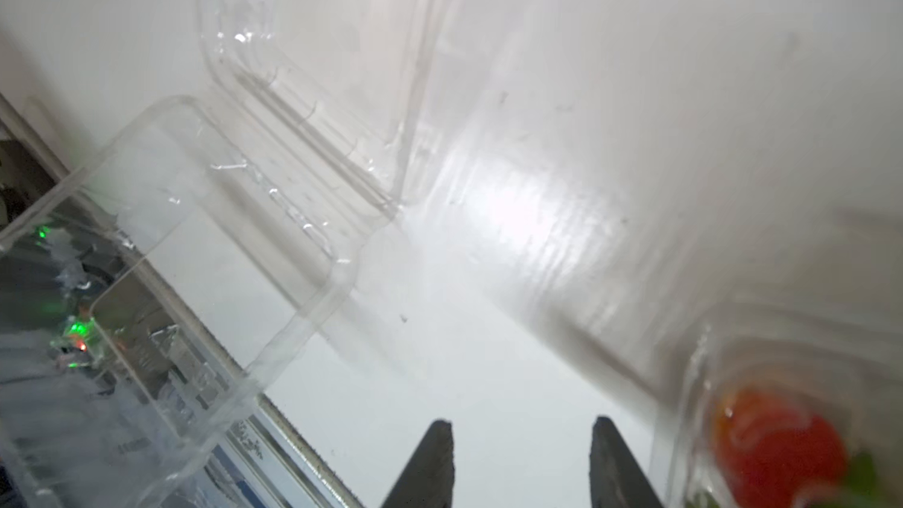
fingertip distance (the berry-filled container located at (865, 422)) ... 0.08 metres.
